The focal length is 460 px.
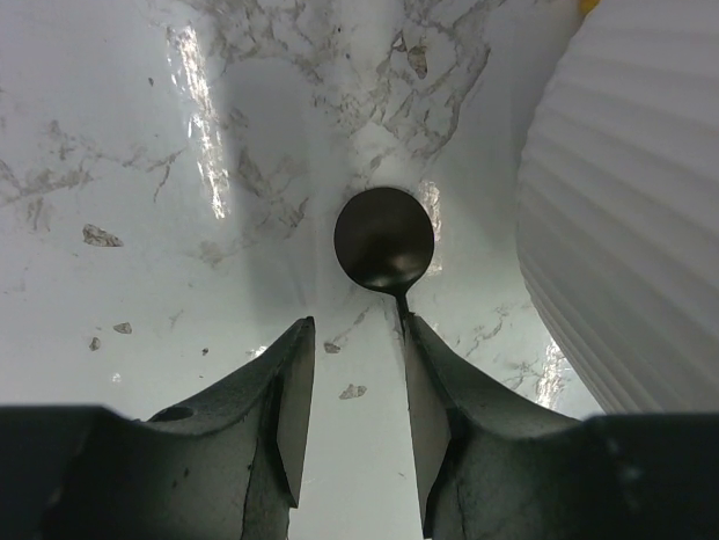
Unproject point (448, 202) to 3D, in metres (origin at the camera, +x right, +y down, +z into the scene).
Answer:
(0.028, -0.021, 0.142)

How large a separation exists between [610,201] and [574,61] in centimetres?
3.9

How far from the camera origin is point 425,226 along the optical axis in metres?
0.138

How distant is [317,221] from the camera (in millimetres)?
140

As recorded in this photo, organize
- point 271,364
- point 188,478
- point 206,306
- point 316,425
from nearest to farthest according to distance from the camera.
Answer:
point 188,478 → point 271,364 → point 206,306 → point 316,425

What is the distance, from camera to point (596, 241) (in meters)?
0.083

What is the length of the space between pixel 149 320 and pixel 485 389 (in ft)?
0.369

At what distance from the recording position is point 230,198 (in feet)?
0.435

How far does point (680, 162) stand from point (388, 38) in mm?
78

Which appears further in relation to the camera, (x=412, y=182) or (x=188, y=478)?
(x=412, y=182)

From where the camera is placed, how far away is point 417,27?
0.116 metres

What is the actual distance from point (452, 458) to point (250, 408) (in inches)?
1.36

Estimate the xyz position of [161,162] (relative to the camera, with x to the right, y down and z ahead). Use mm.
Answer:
(-54, -29, 125)

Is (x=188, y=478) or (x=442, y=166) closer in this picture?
(x=188, y=478)

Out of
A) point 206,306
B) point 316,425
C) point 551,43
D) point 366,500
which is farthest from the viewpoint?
point 366,500

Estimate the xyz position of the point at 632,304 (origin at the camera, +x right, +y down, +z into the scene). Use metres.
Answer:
(0.045, 0.006, 0.074)

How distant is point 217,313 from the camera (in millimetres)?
152

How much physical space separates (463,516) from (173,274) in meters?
0.111

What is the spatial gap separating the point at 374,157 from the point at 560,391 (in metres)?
0.136

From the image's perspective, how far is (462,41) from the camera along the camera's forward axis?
0.119m

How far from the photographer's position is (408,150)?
132mm

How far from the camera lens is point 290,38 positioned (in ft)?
0.371
